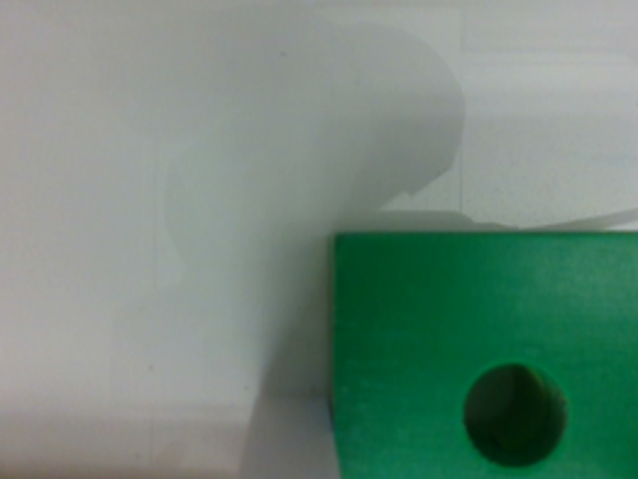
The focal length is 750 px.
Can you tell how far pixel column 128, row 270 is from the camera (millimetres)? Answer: About 151mm.
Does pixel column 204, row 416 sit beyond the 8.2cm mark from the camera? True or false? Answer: True.
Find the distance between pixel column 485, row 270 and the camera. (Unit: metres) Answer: About 0.121m.
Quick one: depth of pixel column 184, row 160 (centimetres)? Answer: About 15.1cm.
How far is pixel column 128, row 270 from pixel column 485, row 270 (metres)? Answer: About 0.071m.
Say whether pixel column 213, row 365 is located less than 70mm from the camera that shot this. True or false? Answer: False.
